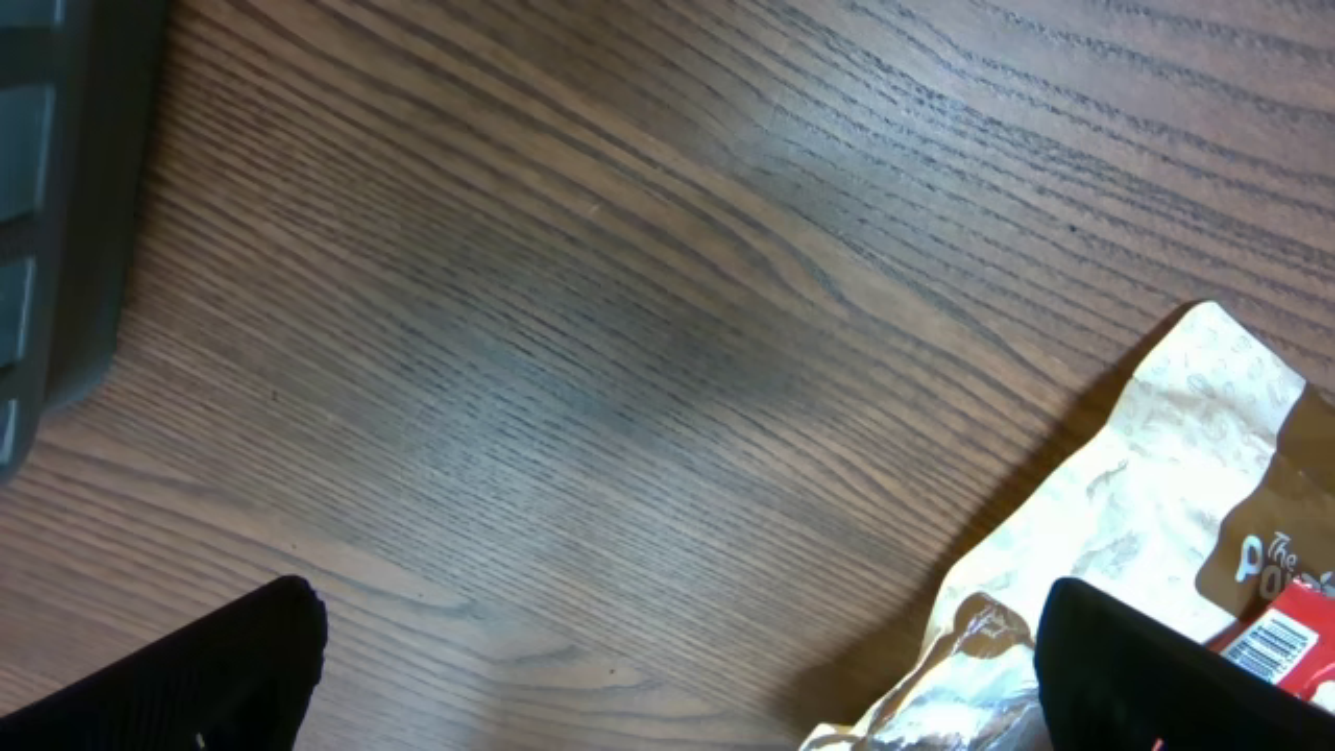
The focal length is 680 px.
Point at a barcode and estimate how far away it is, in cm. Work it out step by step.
Position in the image: (1277, 643)
Endpoints: (1251, 626), (1291, 666)
Apparent size = √((1291 − 1251)² + (666 − 626)²) = 57 px
True size ≈ 1.5 cm
Depth = focal length × true size ÷ apparent size = 680 × 1.5 ÷ 57 = 17.9 cm
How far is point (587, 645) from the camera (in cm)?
23.7
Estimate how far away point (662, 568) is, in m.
0.222
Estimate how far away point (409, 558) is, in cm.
22.5
